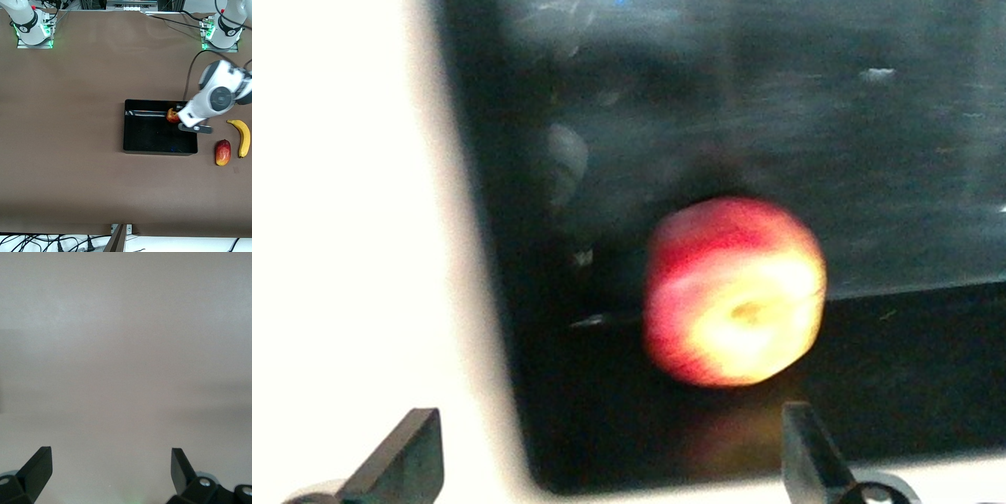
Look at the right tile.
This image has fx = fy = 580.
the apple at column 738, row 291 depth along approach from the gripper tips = 5.3 centimetres
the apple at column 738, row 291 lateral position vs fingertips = Right: 4.3 centimetres
